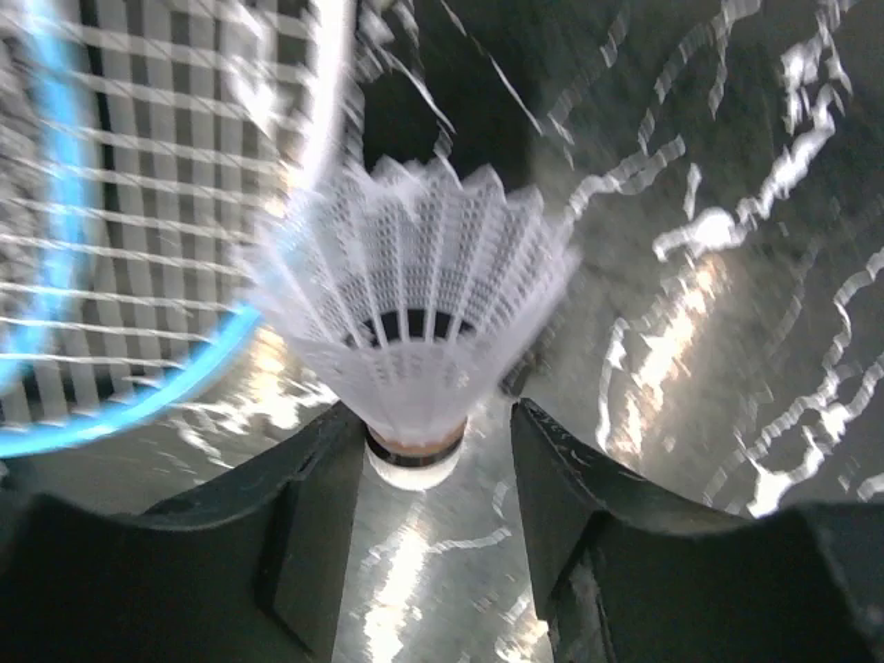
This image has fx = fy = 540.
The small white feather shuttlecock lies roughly 47 millimetres from the fingertips.
